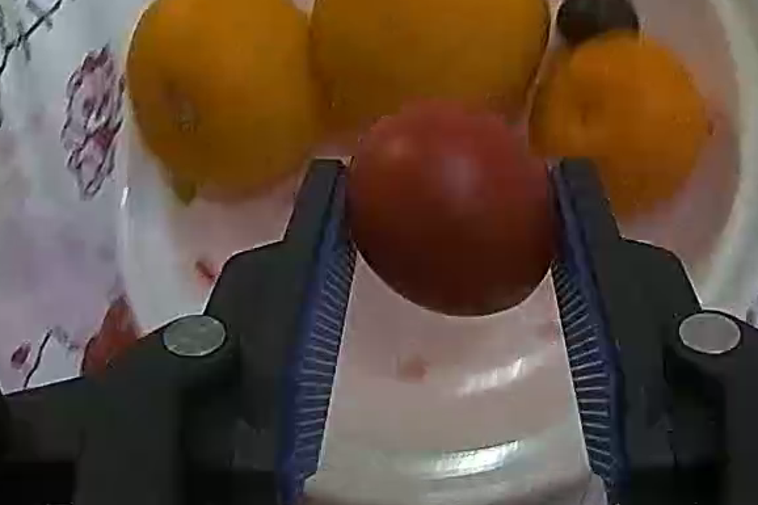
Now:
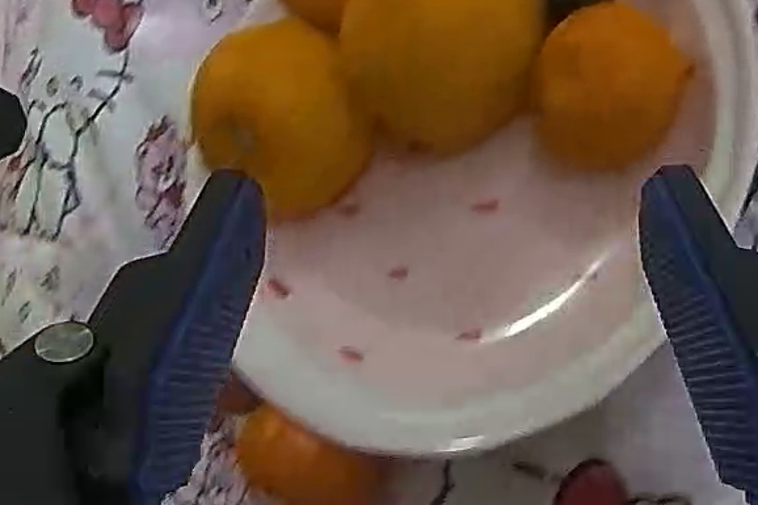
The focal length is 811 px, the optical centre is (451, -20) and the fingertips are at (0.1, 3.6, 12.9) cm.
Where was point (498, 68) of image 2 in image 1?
[491, 74]
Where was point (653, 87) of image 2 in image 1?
[672, 143]
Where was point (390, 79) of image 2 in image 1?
[365, 65]
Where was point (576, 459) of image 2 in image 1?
out of view
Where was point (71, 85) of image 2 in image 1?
out of view
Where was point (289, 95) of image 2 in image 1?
[246, 63]
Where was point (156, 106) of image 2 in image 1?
[97, 33]
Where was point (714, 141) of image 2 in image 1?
[728, 218]
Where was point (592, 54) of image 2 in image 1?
[610, 93]
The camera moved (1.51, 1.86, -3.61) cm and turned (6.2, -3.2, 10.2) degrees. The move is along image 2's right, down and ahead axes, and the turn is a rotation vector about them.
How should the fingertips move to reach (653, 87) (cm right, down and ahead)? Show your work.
Match in image 1: (672, 143)
Lens distortion: small
Corrected for the turn = (672, 143) rotated by (-6.2, 3.2, -10.2) degrees = (762, 192)
Parallax in x = 762 - 653 = 109 px
Pixels from centre = 762 - 451 = 311 px
Depth = (focal length * move right - pixels from centre * move ahead) / parallax = (811 * 1.51 - 311 * (-3.61)) / 109 = (1224.61 - (-1122.71)) / 109 = 2347.32 / 109 = 21.5 cm
Right of the camera ~ 5.5 cm
Down from the camera ~ 2.9 cm
From the fingertips = (right, down, depth) - fingertips = (5.5, 2.9, 21.5) - (0.1, 3.6, 12.9) = (5.4, -0.7, 8.6) cm
Between the fingers? no
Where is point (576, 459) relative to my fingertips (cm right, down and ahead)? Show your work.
Match in image 1: out of view, so can't triangulate
Estimated depth ~ 19.1 cm
Right of the camera ~ 3.4 cm
Down from the camera ~ 13.0 cm
From the fingertips = (right, down, depth) - fingertips = (3.4, 13.0, 19.1) - (0.1, 3.6, 12.9) = (3.3, 9.4, 6.2) cm
Between the fingers? no
